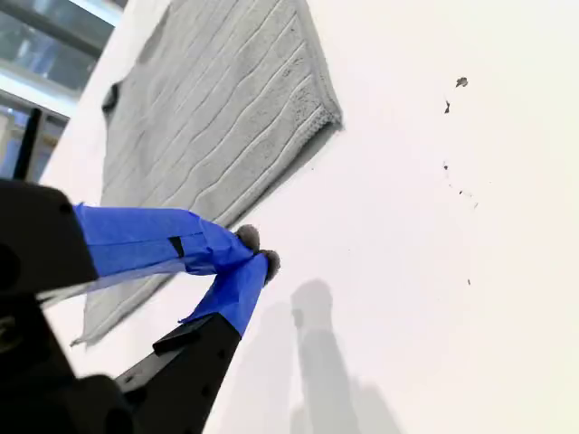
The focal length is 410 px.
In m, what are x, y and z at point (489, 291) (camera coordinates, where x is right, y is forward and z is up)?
(0.050, 0.105, -0.019)

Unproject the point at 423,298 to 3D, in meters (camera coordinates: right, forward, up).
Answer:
(0.038, 0.117, -0.024)

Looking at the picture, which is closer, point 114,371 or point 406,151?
point 406,151

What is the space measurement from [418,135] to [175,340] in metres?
0.096

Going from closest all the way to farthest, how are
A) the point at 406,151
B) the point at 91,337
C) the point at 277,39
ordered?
the point at 406,151, the point at 277,39, the point at 91,337

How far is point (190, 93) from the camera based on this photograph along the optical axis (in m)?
0.284

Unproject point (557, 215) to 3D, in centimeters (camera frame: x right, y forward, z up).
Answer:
(6.3, 9.8, 0.0)

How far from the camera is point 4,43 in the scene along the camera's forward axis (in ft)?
6.935

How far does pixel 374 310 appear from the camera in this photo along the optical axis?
128mm

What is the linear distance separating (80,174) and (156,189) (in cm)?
24.9

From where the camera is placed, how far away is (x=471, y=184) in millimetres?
116

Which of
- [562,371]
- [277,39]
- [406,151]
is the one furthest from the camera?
[277,39]

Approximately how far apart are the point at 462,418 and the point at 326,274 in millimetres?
62

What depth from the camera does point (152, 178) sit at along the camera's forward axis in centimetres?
29.6

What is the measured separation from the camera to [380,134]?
0.146 metres

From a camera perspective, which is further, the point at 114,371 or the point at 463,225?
the point at 114,371

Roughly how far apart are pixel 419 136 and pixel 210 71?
0.587 ft

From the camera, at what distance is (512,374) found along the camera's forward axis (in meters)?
0.096

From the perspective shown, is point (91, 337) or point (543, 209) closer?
point (543, 209)

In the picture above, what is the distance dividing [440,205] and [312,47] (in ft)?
0.352

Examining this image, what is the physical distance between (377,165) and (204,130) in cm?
14.1

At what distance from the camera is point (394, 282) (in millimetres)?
126

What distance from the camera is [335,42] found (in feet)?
0.592
